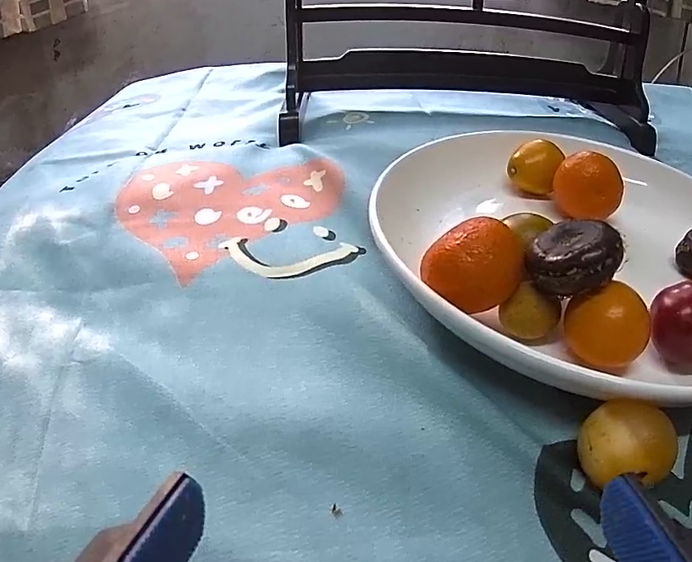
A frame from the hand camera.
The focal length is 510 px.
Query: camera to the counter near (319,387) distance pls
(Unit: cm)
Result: About 20.6 cm
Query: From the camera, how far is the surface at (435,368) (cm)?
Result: About 20.5 cm
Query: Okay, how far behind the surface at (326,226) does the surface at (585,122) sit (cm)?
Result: About 16.6 cm
